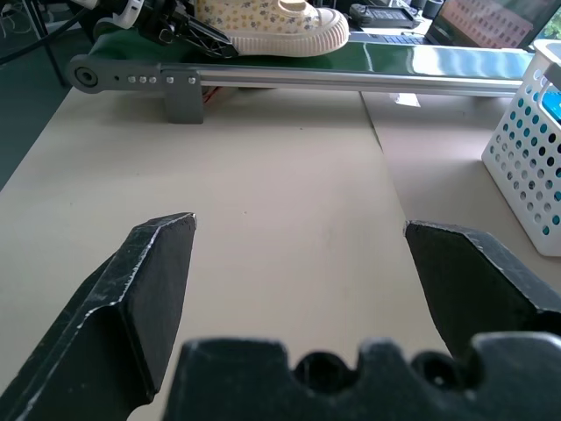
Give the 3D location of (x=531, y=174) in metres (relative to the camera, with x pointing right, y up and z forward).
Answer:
(0.246, 0.035, 0.330)

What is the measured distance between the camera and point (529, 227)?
331 millimetres

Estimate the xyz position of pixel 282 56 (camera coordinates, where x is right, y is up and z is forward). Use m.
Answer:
(0.008, 0.181, 0.408)

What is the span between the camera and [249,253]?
0.299 meters

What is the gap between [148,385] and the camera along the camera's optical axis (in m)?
0.067

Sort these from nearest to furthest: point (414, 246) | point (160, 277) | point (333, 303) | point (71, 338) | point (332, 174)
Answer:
1. point (71, 338)
2. point (160, 277)
3. point (414, 246)
4. point (333, 303)
5. point (332, 174)

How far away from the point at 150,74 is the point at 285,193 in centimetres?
19.5

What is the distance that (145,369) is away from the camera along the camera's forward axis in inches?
2.55

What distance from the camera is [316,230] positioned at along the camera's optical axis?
1.068 ft

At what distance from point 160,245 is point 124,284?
1.5cm

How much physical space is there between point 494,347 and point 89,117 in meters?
0.436

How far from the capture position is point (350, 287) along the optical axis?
287 millimetres

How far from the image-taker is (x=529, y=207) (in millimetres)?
332

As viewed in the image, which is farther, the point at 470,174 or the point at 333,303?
the point at 470,174

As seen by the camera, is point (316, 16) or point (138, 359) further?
point (316, 16)

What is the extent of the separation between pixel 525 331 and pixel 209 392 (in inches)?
2.14

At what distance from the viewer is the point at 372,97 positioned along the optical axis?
1.643 feet

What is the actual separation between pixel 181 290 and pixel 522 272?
0.076 m

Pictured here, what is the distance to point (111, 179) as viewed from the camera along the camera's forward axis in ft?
1.099

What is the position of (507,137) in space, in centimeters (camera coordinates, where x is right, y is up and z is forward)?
(24.7, 7.7, 36.5)

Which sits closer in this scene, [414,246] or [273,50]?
[414,246]

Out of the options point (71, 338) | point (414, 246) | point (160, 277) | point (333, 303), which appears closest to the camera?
point (71, 338)
